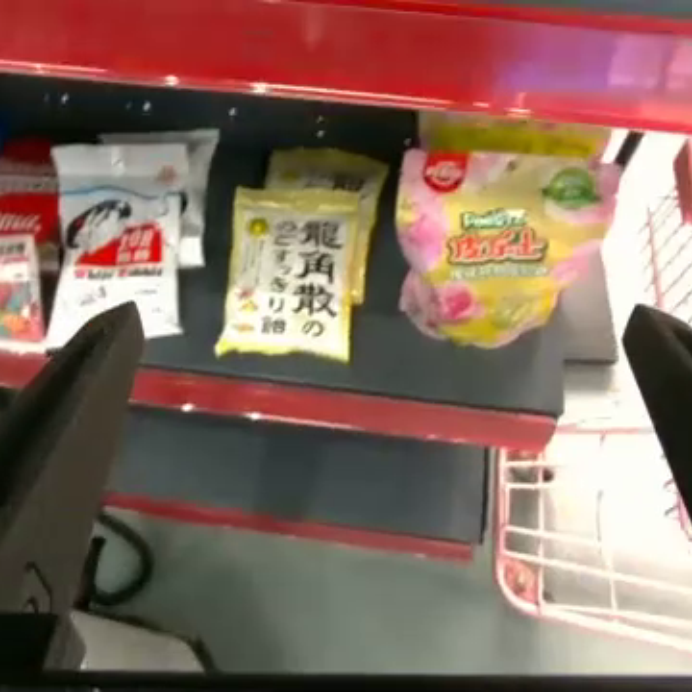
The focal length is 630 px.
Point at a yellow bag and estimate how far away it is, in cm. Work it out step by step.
Location: (295, 260)
Endpoints: (282, 353), (293, 191)
Span in the image = √((293 − 282)² + (353 − 191)²) = 162 px
Real span ≈ 17.4 cm
Distance = focal length × real span ÷ span in the image = 630 × 17.4 ÷ 162 = 67.7 cm
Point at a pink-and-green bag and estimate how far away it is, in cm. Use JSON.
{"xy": [518, 243], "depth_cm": 53.9}
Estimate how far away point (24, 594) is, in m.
0.076
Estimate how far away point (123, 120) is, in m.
0.736
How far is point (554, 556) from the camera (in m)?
1.067
